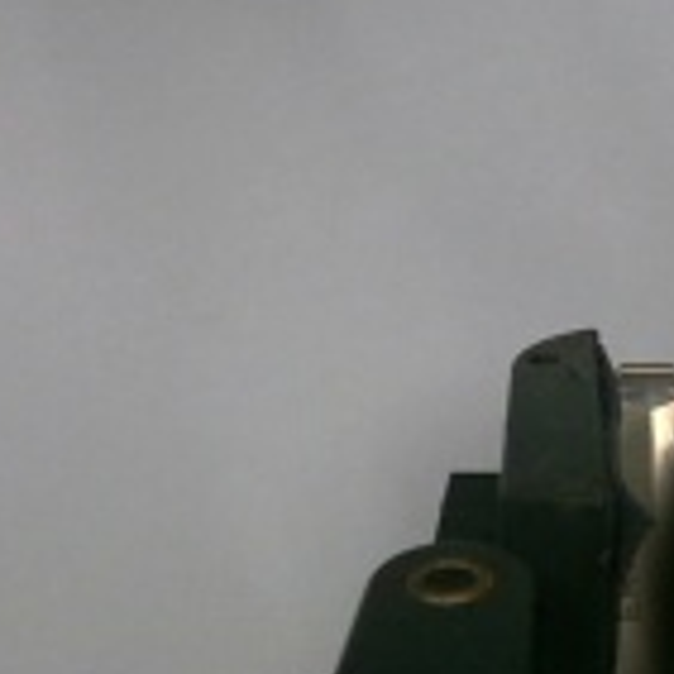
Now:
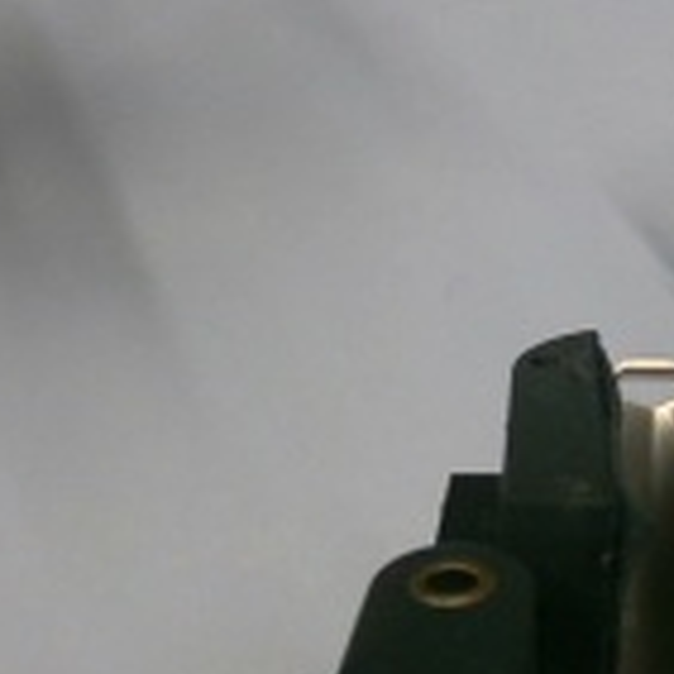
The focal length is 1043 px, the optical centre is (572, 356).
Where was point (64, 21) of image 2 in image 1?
out of view
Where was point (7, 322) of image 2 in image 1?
out of view
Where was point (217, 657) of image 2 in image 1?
[373, 424]
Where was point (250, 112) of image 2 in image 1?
out of view
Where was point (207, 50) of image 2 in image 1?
out of view
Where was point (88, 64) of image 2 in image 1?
out of view
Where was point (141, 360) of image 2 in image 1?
out of view
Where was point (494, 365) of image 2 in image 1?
out of view
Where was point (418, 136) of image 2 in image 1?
out of view
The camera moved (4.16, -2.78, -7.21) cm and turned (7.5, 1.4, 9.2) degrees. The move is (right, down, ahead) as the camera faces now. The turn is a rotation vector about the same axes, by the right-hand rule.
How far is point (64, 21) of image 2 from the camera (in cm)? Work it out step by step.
Same point in image 1: out of view, so can't triangulate
Depth by eye ~ 31.7 cm
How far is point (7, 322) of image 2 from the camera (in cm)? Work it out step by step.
Same point in image 1: out of view, so can't triangulate
Depth by eye ~ 24.4 cm
